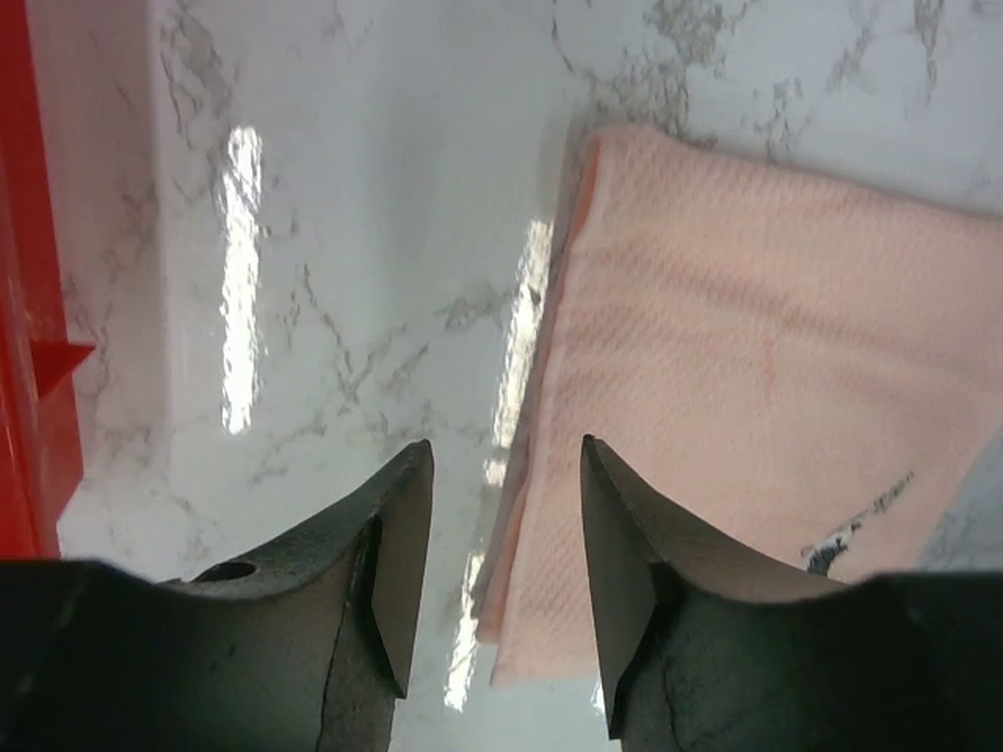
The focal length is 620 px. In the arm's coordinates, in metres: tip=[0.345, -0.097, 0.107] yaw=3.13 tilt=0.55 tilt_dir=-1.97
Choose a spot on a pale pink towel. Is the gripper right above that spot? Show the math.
Pale pink towel: pixel (778, 337)
Where the gripper would land: (449, 335)
Error right in the image ~ 0.147 m
Error up in the image ~ -0.011 m
Image right, in the arm's axes = (cos(yaw), sin(yaw)) = (cos(3.13), sin(3.13)) = (-1.000, 0.012)
Image up, in the arm's axes = (-sin(yaw), cos(yaw)) = (-0.012, -1.000)
Move = error right * image right + error up * image up = 0.147 * (-1.000, 0.012) + (-0.011) * (-0.012, -1.000) = (-0.147, 0.013) m
Target = tip + move = (0.345, -0.097) + (-0.147, 0.013) = (0.198, -0.084) m
Distance to move = sqrt((-0.147)**2 + 0.013**2) = 0.148 m
Lined up (within 0.02 m)? 0.148 >= 0.02, so no
